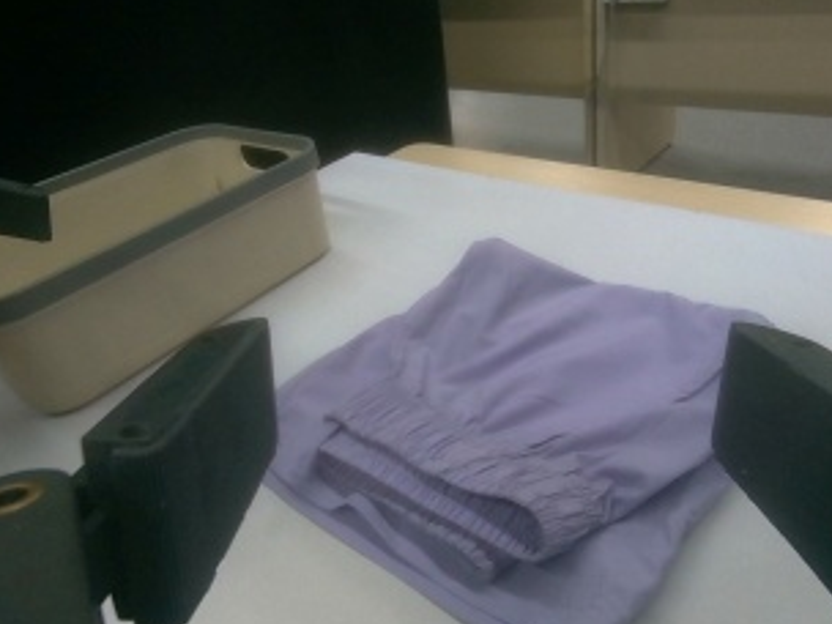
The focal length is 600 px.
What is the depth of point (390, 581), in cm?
24.7
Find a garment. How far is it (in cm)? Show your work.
Location: (532, 395)
Endpoints: (288, 381), (715, 502)
Apparent size = sqrt((715 - 288)^2 + (502 - 381)^2) = 444 px
Physical size ≈ 22.2 cm
Depth = focal length * physical size / apparent size = 600 * 22.2 / 444 = 30.0 cm
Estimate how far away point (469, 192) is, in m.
0.555
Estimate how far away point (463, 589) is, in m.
0.237
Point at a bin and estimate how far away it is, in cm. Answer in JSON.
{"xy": [135, 277], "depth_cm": 37.0}
